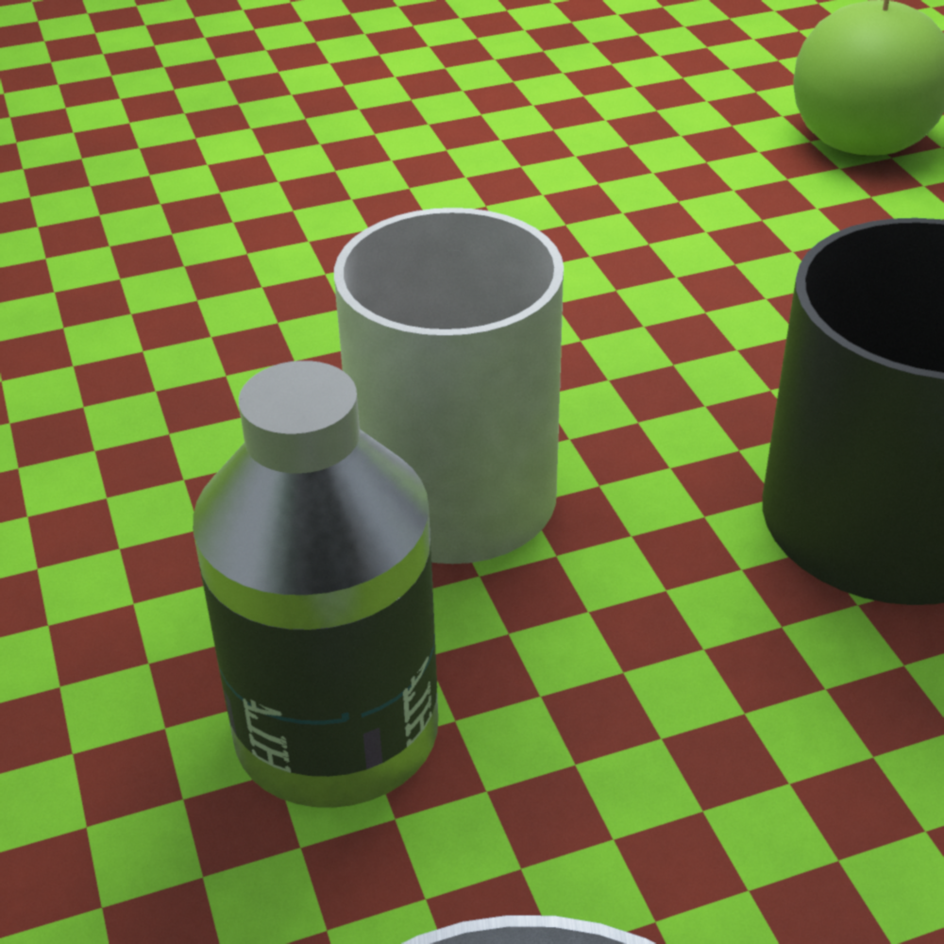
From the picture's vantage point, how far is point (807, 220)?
679 mm

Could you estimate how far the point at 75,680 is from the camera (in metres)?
0.48

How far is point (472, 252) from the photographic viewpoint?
1.682ft

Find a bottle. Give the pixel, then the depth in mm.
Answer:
(319, 594), 378 mm

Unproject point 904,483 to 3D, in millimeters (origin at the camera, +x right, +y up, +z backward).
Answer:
(135, -4, -463)

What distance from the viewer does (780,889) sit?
414mm

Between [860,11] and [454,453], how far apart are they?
34.9 centimetres

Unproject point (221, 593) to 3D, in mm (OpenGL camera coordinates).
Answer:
(-66, -32, -391)

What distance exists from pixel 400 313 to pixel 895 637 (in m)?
0.20

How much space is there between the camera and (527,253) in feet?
1.64

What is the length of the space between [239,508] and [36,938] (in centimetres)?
13.5

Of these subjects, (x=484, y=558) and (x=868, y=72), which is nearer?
(x=484, y=558)

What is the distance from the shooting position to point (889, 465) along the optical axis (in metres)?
0.46

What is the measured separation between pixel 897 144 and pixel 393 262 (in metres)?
0.31

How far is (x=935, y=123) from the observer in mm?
700

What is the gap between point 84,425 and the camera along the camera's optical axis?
57.4 centimetres

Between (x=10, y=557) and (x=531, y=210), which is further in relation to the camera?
(x=531, y=210)
